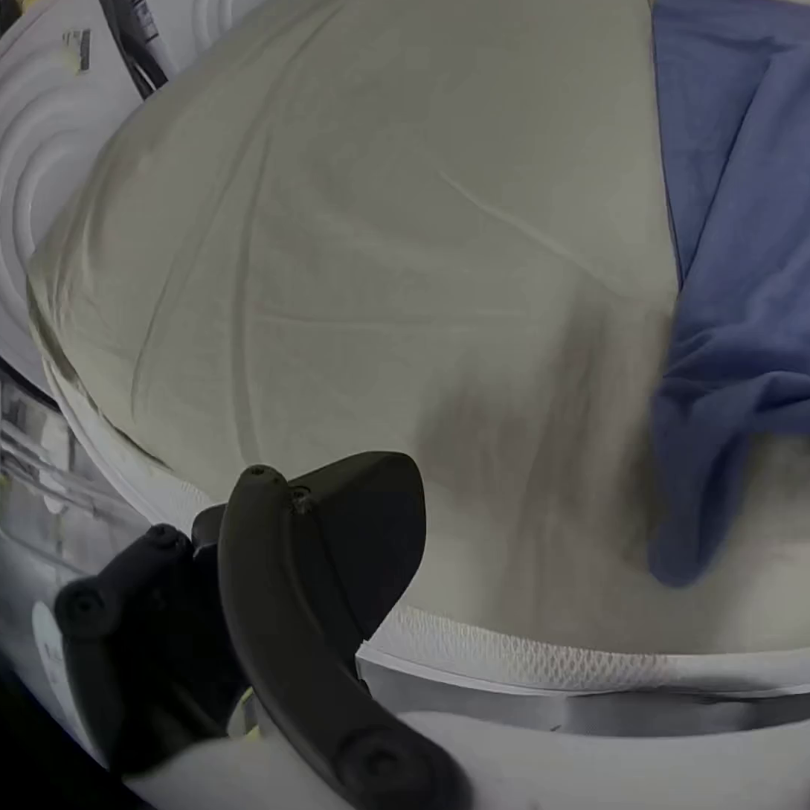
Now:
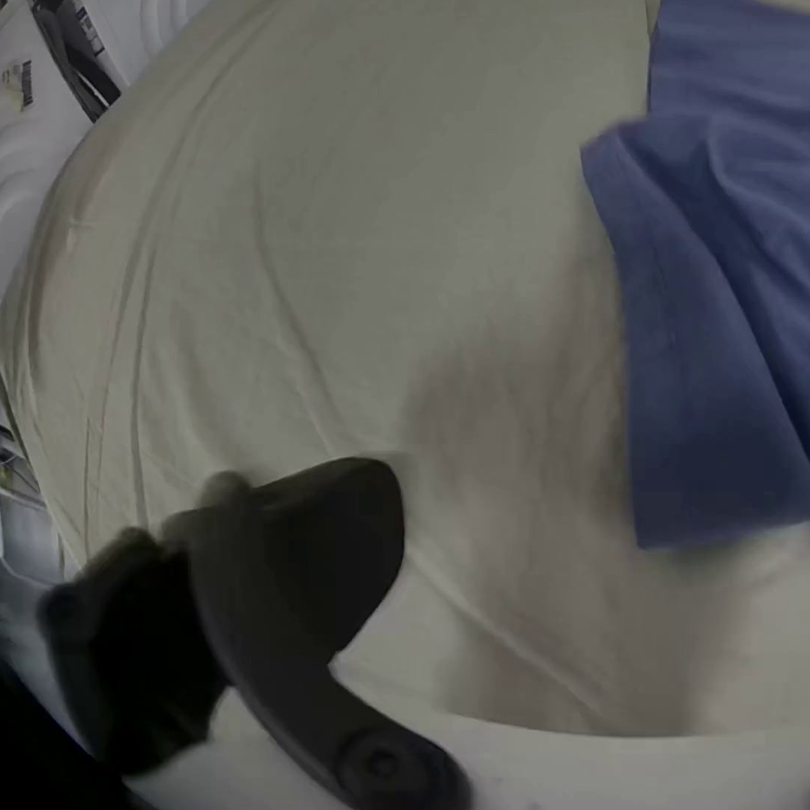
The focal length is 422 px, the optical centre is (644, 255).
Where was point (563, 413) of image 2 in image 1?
[605, 128]
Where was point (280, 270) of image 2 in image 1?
[412, 97]
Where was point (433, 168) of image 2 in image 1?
[519, 51]
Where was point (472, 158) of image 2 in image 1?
[544, 47]
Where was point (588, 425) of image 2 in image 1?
[619, 132]
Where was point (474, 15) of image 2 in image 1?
out of view
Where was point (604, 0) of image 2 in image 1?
out of view
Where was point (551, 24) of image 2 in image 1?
out of view
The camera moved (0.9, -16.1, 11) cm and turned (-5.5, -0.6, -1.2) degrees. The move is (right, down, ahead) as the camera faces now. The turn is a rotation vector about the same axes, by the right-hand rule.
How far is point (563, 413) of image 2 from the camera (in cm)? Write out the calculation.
In image 1: (605, 128)
Lens distortion: too large to triangulate
Depth by eye ≈ 14.0 cm
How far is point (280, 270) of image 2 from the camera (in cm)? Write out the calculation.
In image 1: (412, 97)
Lens distortion: too large to triangulate
Depth by eye ≈ 16.1 cm
